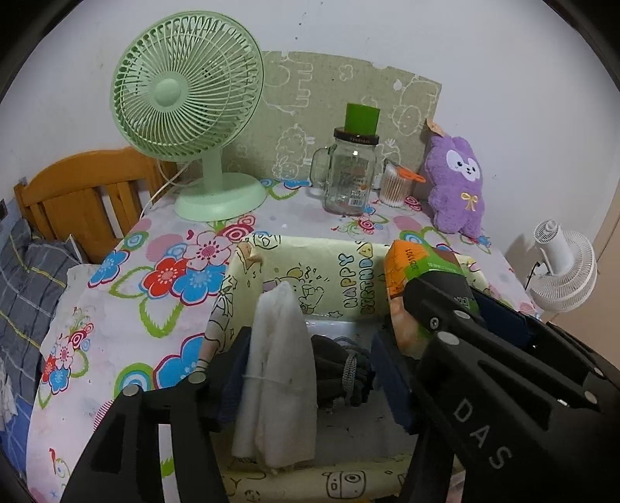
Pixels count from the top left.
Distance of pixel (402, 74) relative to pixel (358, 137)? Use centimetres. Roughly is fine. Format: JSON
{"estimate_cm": 22}

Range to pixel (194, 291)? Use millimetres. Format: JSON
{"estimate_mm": 244}

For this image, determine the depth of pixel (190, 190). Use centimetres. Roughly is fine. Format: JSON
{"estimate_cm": 38}

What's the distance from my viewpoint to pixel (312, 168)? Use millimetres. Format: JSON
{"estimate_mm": 462}

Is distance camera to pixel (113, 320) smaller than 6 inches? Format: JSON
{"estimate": false}

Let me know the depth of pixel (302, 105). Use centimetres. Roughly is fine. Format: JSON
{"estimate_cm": 38}

